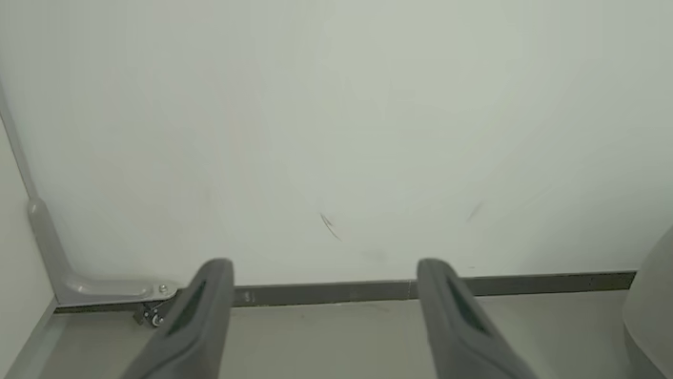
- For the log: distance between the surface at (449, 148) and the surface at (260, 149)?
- 0.325m
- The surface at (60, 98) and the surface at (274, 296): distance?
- 0.508m
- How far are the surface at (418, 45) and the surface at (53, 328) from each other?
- 0.810m
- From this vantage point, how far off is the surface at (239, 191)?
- 0.830m
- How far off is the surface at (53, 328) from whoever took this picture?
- 0.840m
